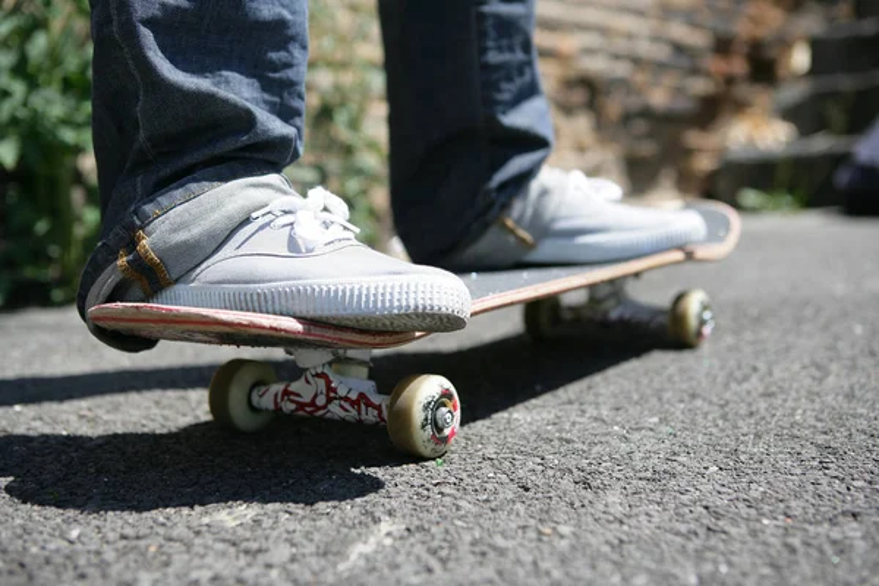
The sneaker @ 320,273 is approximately 3.5 inches in width.
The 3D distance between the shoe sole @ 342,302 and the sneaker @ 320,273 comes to 1.3 inches.
